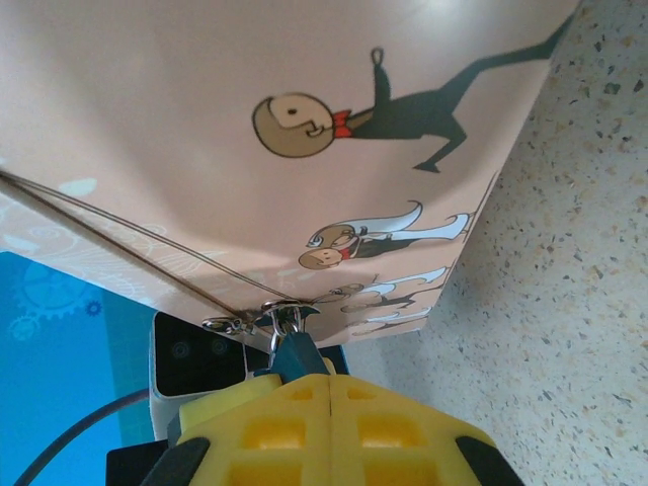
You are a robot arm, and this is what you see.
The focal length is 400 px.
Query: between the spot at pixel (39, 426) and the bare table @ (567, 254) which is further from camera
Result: spot at pixel (39, 426)
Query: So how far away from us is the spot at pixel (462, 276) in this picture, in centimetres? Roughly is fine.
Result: 22
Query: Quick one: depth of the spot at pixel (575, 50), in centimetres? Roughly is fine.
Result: 12
